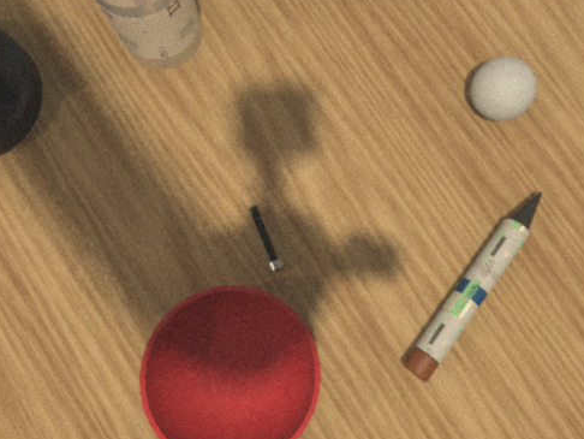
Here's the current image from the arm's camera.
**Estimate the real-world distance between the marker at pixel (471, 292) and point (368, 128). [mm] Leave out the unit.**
124

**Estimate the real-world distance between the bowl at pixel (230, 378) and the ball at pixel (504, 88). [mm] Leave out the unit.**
239

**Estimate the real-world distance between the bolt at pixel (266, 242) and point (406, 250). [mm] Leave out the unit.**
90

